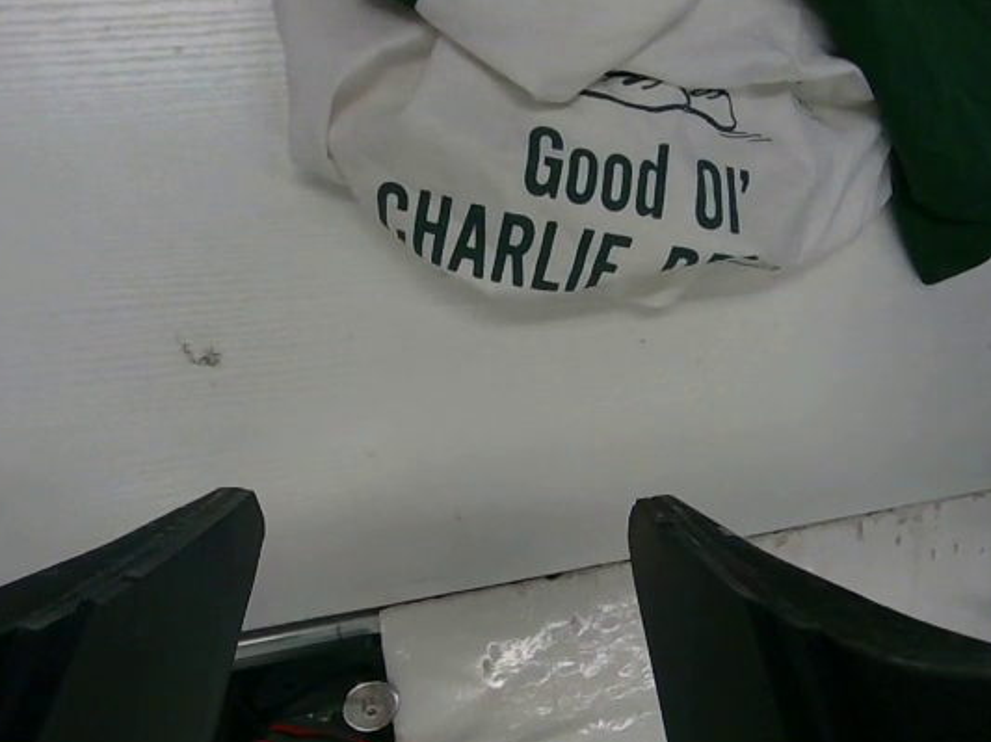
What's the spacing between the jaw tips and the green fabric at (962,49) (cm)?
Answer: around 34.9 cm
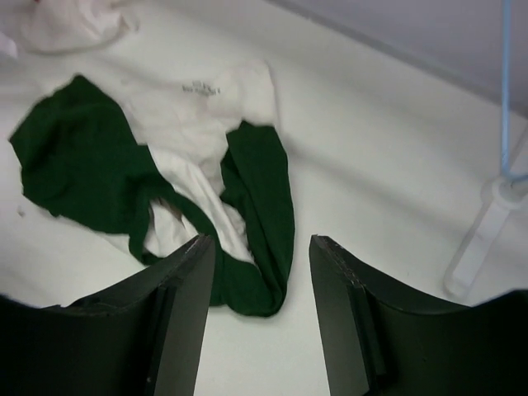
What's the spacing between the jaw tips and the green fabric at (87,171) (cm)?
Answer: around 41.1 cm
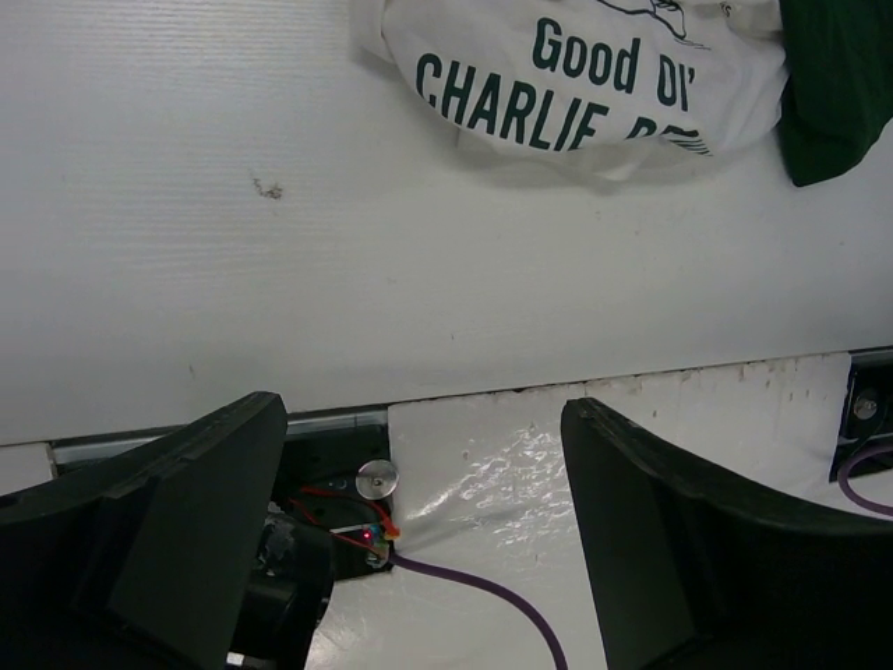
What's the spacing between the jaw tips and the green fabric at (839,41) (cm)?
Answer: around 37.6 cm
